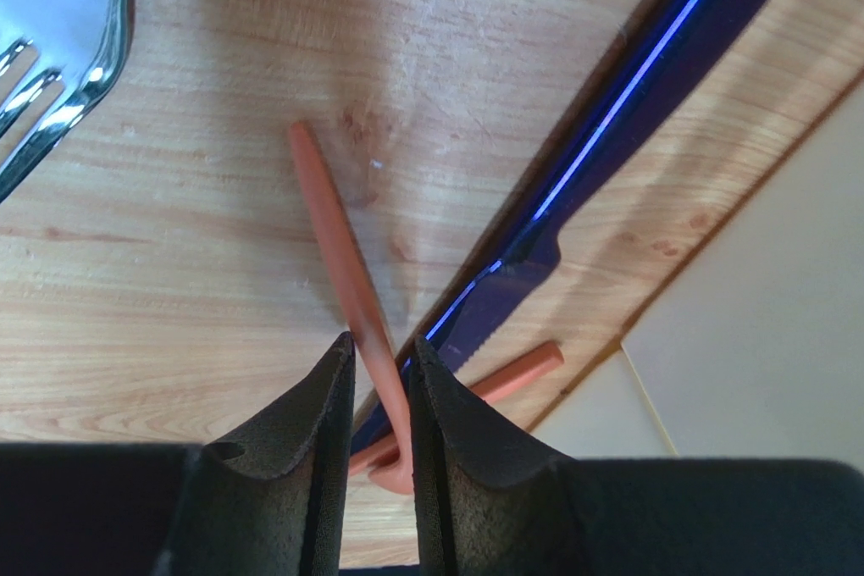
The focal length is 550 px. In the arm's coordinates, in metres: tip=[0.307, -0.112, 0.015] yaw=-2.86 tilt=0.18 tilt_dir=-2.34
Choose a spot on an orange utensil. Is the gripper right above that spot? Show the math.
Orange utensil: pixel (356, 293)
Going straight down, the gripper lands at: (381, 346)
Gap right in the image ≈ -0.006 m
Gap up in the image ≈ 0.025 m
Image right, in the arm's axes = (cos(yaw), sin(yaw)) = (cos(-2.86), sin(-2.86)) = (-0.961, -0.278)
Image up, in the arm's axes = (-sin(yaw), cos(yaw)) = (0.278, -0.961)
Move = gap right · image right + gap up · image up = -0.006 · (-0.961, -0.278) + 0.025 · (0.278, -0.961) = (0.013, -0.022) m
New position = tip + move = (0.307, -0.112) + (0.013, -0.022) = (0.320, -0.134) m
Length of the move = √(0.013² + (-0.022)²) = 0.026 m
Lined up (within 0.02 m)? 0.026 ≥ 0.02, so no
